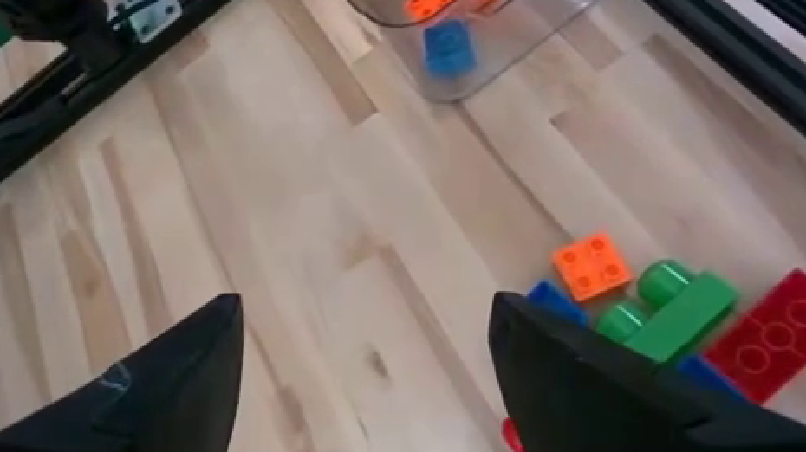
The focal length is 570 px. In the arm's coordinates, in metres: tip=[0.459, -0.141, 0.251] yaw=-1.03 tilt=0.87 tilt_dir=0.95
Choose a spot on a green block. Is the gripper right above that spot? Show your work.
Green block: at (689, 316)
Going straight down, the gripper lands at: (534, 423)
Gap right in the picture ≈ 0.083 m
Gap up in the picture ≈ 0.046 m
Picture right, in the arm's axes = (cos(yaw), sin(yaw)) = (cos(-1.03), sin(-1.03)) = (0.515, -0.857)
Picture up, in the arm's axes = (-sin(yaw), cos(yaw)) = (0.857, 0.515)
Move = gap right × picture right + gap up × picture up = 0.083 × (0.515, -0.857) + 0.046 × (0.857, 0.515) = (0.082, -0.047) m
Target = tip + move = (0.459, -0.141) + (0.082, -0.047) = (0.541, -0.188) m
Length of the move = √(0.082² + (-0.047)²) = 0.095 m
Lined up (within 0.02 m)? 0.095 ≥ 0.02, so no
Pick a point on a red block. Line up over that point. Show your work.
Red block: at (801, 316)
Going straight down, the gripper lands at: (534, 423)
Gap right in the picture ≈ 0.132 m
Gap up in the picture ≈ 0.042 m
Picture right, in the arm's axes = (cos(yaw), sin(yaw)) = (cos(-1.03), sin(-1.03)) = (0.515, -0.857)
Picture up, in the arm's axes = (-sin(yaw), cos(yaw)) = (0.857, 0.515)
Move = gap right × picture right + gap up × picture up = 0.132 × (0.515, -0.857) + 0.042 × (0.857, 0.515) = (0.104, -0.091) m
Target = tip + move = (0.459, -0.141) + (0.104, -0.091) = (0.563, -0.232) m
Length of the move = √(0.104² + (-0.091)²) = 0.138 m
Lined up before moving (within 0.02 m)? 0.138 ≥ 0.02, so no
